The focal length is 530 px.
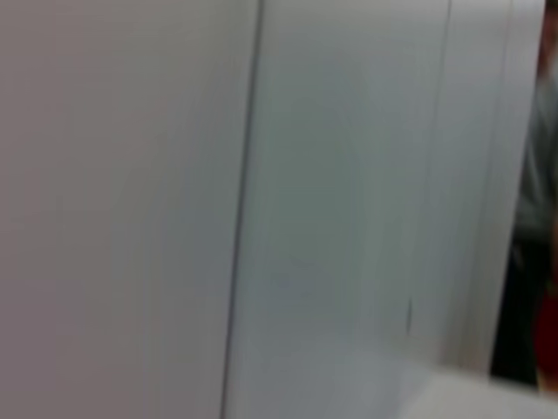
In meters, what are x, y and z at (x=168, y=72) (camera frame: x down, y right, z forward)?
(-0.071, -0.054, 0.274)

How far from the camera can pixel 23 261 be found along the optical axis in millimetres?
222

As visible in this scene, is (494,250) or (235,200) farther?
(494,250)

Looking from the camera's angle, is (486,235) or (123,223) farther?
(486,235)

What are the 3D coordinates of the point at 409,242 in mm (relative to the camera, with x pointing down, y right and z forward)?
(37, 164, 640)

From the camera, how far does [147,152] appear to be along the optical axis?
269mm

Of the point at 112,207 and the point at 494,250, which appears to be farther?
the point at 494,250

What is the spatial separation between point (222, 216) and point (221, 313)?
0.06 meters

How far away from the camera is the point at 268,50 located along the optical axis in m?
0.34

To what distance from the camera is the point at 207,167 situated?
0.31m

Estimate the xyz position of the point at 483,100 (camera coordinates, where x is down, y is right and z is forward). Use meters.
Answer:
(-0.173, 0.328, 0.837)

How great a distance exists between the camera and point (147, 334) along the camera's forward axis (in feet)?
0.94

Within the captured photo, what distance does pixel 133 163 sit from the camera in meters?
0.26

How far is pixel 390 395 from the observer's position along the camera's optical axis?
2.075 ft

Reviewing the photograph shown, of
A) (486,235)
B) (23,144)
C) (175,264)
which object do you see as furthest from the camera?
(486,235)

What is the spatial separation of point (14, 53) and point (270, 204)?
0.20 meters

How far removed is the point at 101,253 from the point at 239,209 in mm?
108

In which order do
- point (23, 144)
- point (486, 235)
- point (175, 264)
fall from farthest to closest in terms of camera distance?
point (486, 235), point (175, 264), point (23, 144)

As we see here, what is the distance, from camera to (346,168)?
1.524 ft

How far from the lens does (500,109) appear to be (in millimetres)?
932

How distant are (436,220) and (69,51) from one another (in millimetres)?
581

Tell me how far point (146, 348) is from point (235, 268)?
0.08 m

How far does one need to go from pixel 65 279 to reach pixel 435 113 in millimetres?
526
